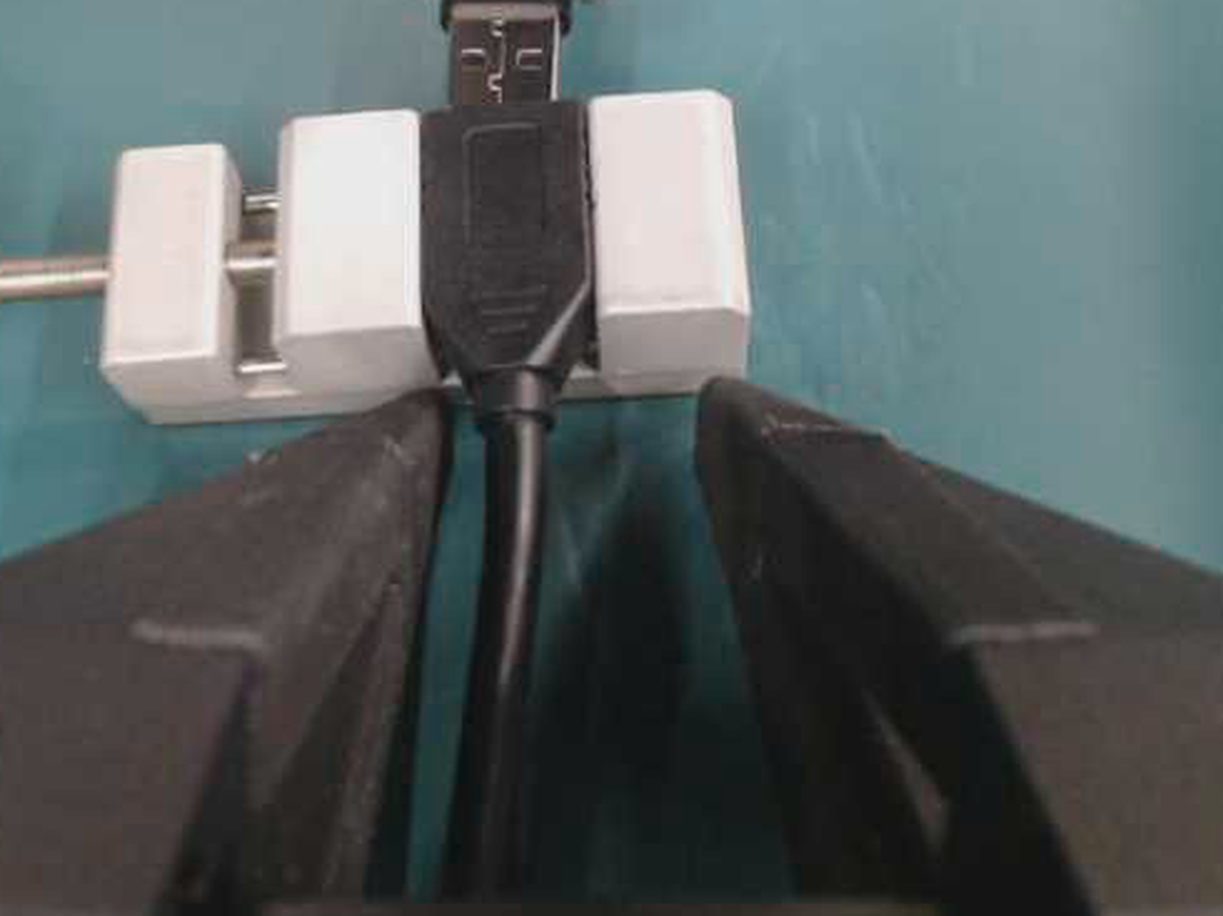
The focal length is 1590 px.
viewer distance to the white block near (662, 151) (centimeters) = 14
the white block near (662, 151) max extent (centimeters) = 3
